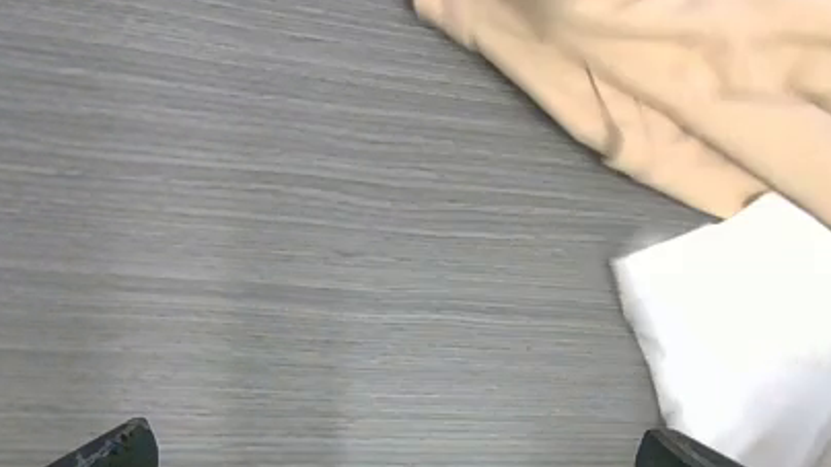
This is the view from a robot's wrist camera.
the tan cloth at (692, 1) ahead of fingertips along the tool axis ... 26 cm
the tan cloth lateral displacement from the gripper axis ... right 12 cm
